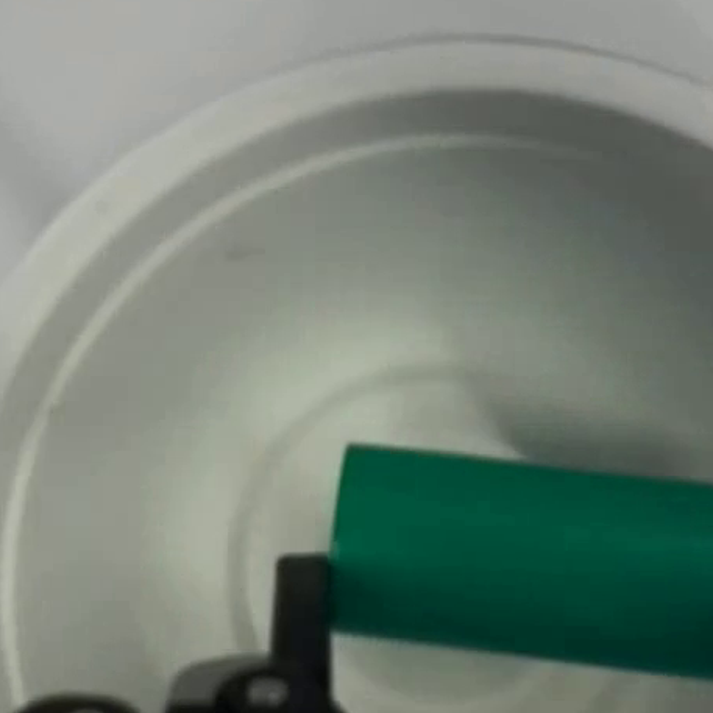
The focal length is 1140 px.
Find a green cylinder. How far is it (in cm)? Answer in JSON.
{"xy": [498, 556], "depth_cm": 16.2}
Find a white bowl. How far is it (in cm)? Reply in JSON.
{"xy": [484, 248], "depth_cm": 18.7}
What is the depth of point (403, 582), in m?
0.163
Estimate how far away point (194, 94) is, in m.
0.219
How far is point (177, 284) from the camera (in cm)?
17.8
